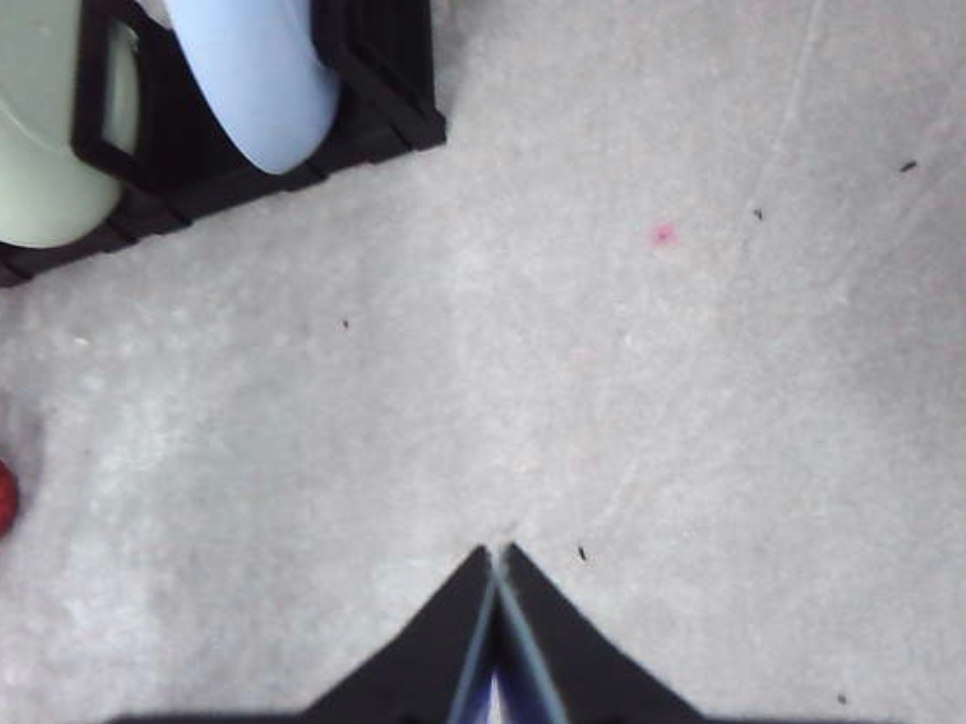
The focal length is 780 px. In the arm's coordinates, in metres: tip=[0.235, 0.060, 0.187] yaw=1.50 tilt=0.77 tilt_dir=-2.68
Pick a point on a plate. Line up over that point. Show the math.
Plate: pixel (11, 177)
Where the gripper would land: (707, 601)
Error right in the picture ≈ -0.265 m
Error up in the picture ≈ 0.179 m
Picture right, in the arm's axes = (cos(yaw), sin(yaw)) = (cos(1.50), sin(1.50)) = (0.071, 0.997)
Picture up, in the arm's axes = (-sin(yaw), cos(yaw)) = (-0.997, 0.071)
Move = error right * picture right + error up * picture up = -0.265 * (0.071, 0.997) + 0.179 * (-0.997, 0.071) = (-0.197, -0.251) m
New position = tip + move = (0.235, 0.060) + (-0.197, -0.251) = (0.038, -0.191) m
Distance to move = sqrt((-0.197)^2 + (-0.251)^2) = 0.319 m
Lined up already (within 0.02 m)? 0.319 >= 0.02, so no
